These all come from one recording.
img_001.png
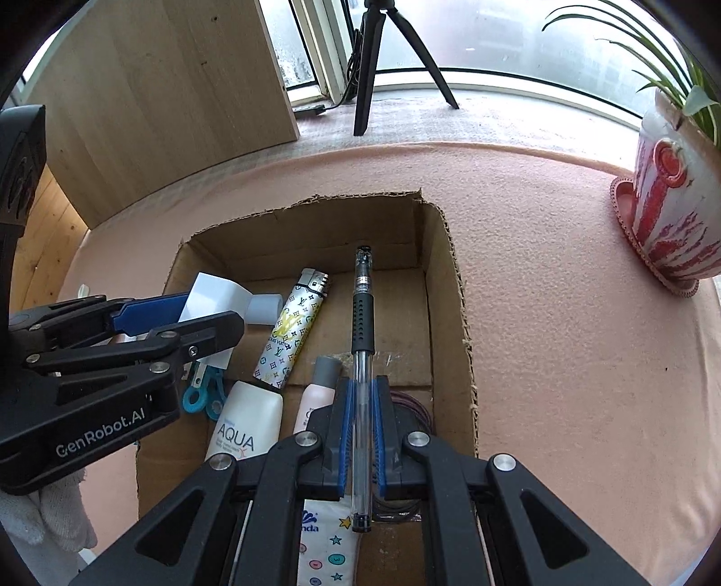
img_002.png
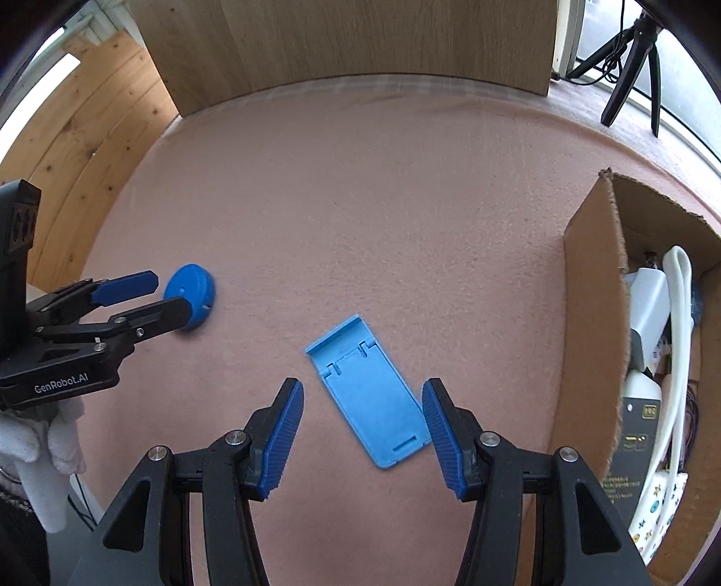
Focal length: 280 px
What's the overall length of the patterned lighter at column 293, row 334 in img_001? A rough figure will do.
Roughly 79 millimetres.
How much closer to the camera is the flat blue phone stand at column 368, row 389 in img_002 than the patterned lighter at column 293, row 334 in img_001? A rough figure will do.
25 millimetres.
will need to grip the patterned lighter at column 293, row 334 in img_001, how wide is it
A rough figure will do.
Roughly 22 millimetres.
